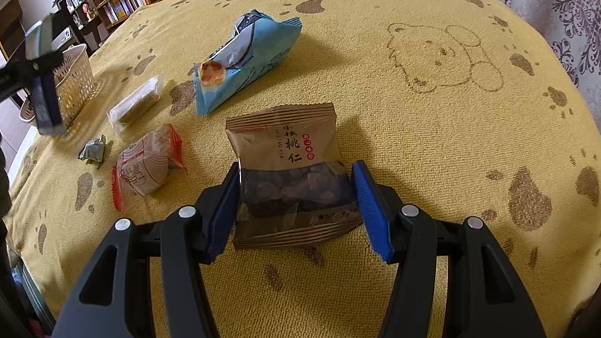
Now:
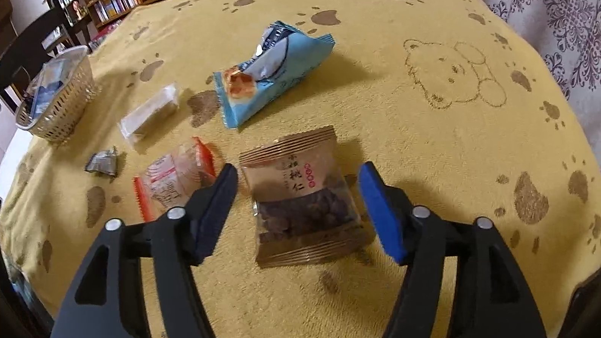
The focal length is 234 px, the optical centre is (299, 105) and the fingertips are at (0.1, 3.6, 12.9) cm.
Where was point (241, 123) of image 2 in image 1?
[211, 110]
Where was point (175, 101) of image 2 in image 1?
[156, 91]
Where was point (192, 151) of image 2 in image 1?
[160, 136]
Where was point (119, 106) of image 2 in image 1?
[113, 99]
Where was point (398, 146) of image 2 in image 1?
[367, 134]
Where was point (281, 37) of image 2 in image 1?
[249, 23]
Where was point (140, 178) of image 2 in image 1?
[117, 162]
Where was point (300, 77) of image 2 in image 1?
[270, 63]
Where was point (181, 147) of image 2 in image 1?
[153, 133]
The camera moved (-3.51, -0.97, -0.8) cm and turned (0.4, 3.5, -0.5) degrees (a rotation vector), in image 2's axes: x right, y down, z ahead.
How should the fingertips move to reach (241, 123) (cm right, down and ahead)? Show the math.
Match in image 1: (211, 110)
Lens distortion: too large to triangulate
Depth ≈ 17.8 cm
Right of the camera = (x − centre x) × depth / focal length = (241 − 299) × 17.8 / 234 = -4.4 cm
Down from the camera = (y − centre y) × depth / focal length = (123 − 105) × 17.8 / 234 = 1.4 cm
From the fingertips = (right, down, depth) − fingertips = (-4.4, 1.4, 17.8) − (0.1, 3.6, 12.9) = (-4.5, -2.2, 4.9) cm
Between the fingers? no
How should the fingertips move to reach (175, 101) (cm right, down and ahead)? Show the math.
Match in image 1: (156, 91)
Lens distortion: too large to triangulate
Depth ≈ 19.6 cm
Right of the camera ≈ -11.5 cm
Down from the camera ≈ -0.4 cm
From the fingertips = (right, down, depth) − fingertips = (-11.5, -0.4, 19.6) − (0.1, 3.6, 12.9) = (-11.6, -4.0, 6.7) cm
Between the fingers? no
